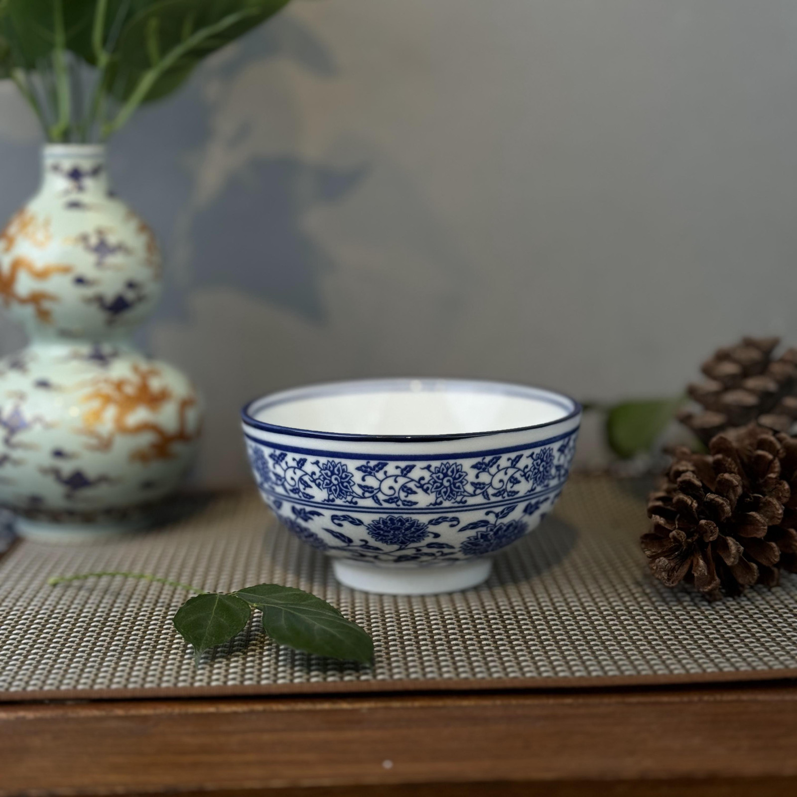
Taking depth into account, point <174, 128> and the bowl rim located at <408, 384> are 171 millimetres apart.
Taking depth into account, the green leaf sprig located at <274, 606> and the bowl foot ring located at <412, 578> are 58 millimetres apart.
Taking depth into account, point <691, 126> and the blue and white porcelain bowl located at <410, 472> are 280 millimetres apart.
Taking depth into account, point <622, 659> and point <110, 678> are 149 millimetres apart.
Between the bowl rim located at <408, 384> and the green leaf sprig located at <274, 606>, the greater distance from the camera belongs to the bowl rim.
